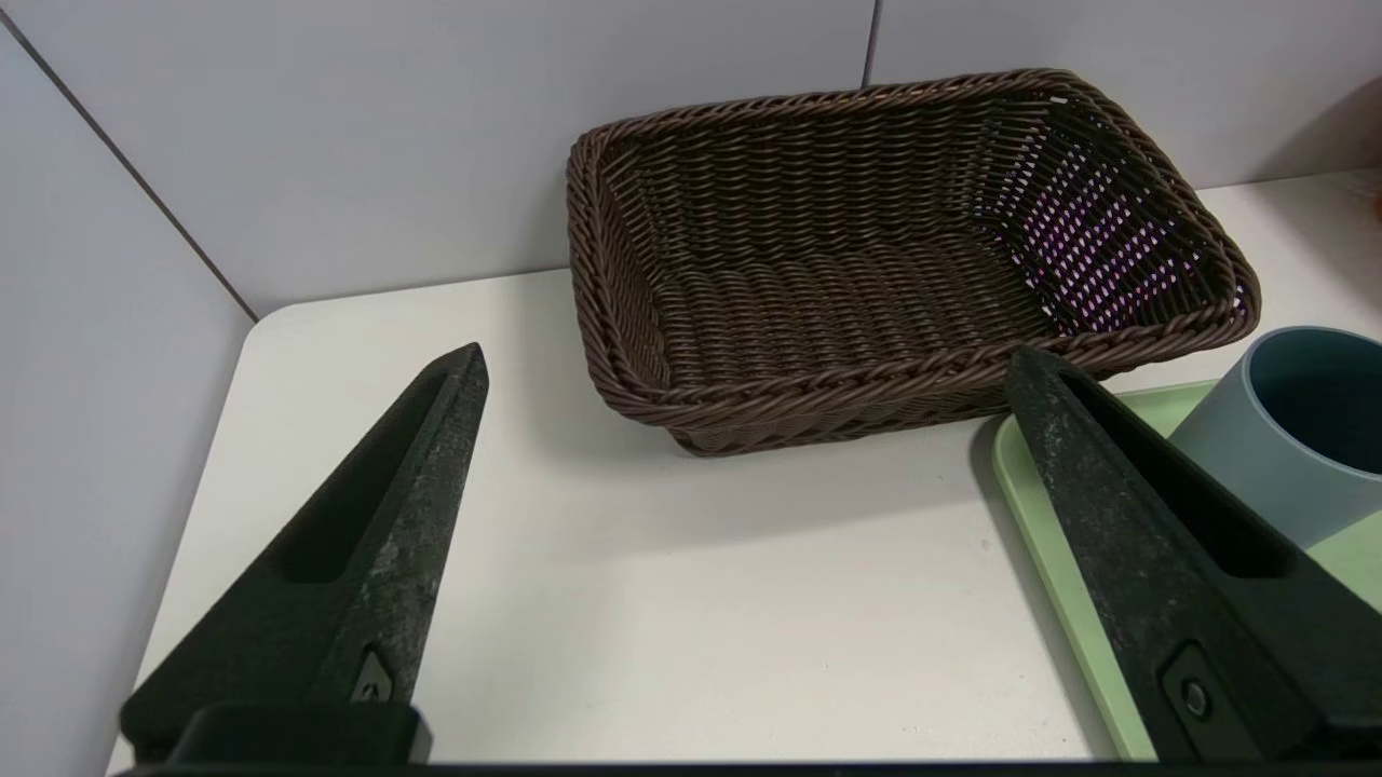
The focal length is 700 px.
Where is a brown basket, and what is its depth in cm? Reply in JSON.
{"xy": [837, 241], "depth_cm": 44.5}
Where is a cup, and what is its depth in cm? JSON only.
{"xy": [1278, 433], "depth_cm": 25.0}
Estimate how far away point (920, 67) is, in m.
0.385
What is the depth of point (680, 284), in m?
0.438
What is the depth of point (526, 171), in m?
0.406
